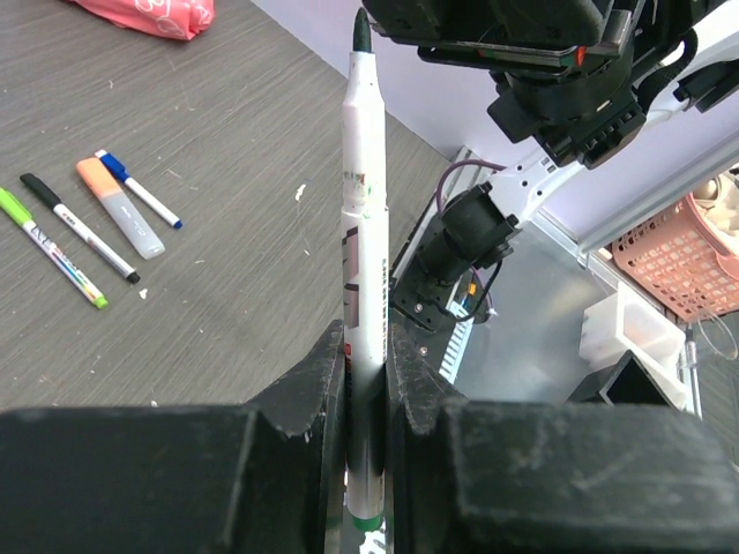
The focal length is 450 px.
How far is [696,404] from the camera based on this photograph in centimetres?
77.6

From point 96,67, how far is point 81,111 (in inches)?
2.93

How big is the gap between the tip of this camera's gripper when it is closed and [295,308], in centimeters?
35.0

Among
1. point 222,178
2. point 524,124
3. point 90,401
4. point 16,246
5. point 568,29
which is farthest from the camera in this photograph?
point 222,178

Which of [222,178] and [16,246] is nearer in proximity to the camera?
[16,246]

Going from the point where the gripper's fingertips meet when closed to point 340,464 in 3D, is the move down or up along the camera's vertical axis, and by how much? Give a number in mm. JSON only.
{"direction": "down", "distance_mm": 27}

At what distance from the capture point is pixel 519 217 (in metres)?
0.486

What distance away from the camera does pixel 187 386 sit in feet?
1.309

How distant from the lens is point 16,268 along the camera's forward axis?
0.378m

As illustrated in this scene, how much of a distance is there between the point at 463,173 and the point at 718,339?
64.4 cm

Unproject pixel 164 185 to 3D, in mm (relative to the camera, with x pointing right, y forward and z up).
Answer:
(-222, 486, 101)

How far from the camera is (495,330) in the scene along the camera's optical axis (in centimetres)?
62.5

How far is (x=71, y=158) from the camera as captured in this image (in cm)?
44.9

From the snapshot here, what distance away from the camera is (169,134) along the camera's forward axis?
0.521 m

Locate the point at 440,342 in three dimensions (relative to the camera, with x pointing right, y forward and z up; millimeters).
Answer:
(88, 562, -78)

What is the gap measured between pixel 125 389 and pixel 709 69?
56.3 centimetres

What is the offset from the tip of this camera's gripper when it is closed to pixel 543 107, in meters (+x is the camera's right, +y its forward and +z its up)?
(0.086, 0.066, 0.099)

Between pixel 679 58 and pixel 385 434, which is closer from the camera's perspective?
pixel 385 434

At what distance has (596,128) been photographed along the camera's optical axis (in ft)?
0.778

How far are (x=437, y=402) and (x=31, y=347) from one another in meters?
0.394

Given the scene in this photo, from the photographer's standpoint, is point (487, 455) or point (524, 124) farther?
point (524, 124)

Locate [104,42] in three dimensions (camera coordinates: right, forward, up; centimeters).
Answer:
(-32.1, 54.1, 28.7)

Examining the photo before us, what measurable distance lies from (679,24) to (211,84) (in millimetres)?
546

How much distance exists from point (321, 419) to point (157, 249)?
1.372 feet

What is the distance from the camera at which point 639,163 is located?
2.351 feet

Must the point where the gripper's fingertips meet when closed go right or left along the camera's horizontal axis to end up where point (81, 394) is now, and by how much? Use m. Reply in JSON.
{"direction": "left", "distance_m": 0.228}

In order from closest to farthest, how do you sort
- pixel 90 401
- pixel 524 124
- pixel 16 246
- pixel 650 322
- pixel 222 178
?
pixel 524 124, pixel 90 401, pixel 16 246, pixel 222 178, pixel 650 322
